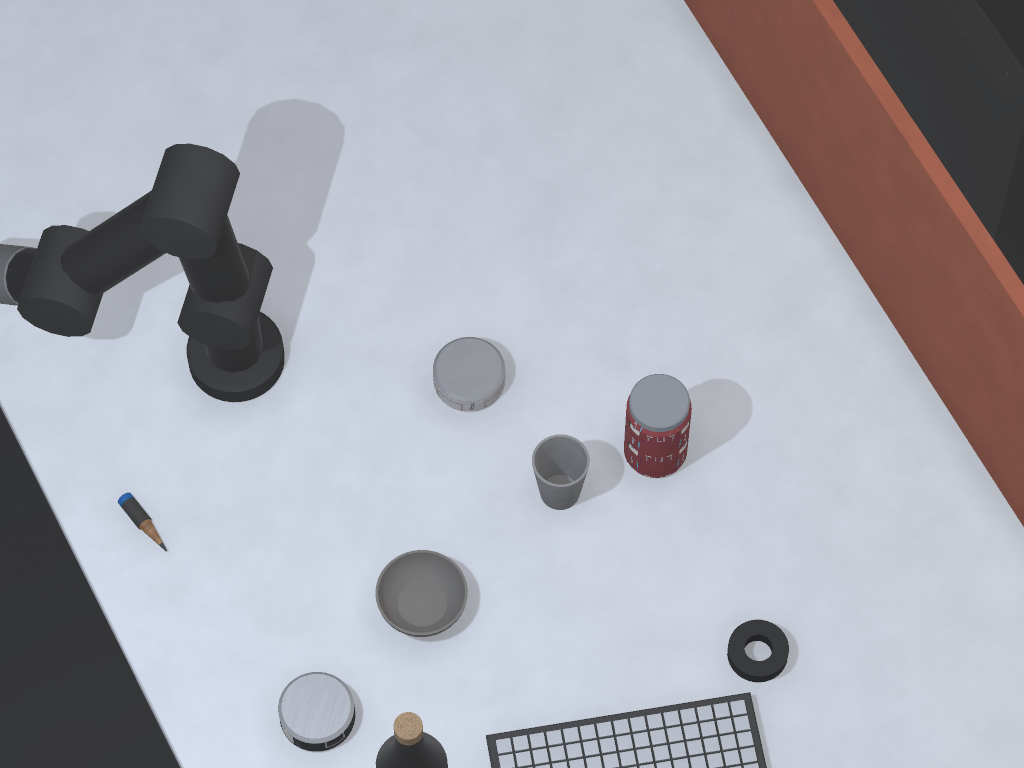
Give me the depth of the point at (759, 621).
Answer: About 12.0 feet.
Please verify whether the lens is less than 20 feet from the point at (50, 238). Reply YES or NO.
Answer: YES.
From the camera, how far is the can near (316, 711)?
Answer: About 11.8 feet.
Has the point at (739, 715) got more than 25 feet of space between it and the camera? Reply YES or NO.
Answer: NO.
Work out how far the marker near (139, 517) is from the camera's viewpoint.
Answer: About 12.2 feet.
